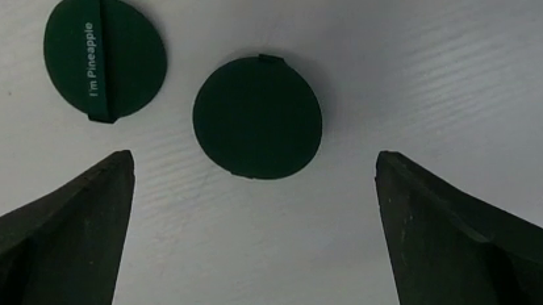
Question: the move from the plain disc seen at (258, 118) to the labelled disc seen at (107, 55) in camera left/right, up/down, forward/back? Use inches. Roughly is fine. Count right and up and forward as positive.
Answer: -2, 1, 0

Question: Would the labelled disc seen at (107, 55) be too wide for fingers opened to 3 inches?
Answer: No

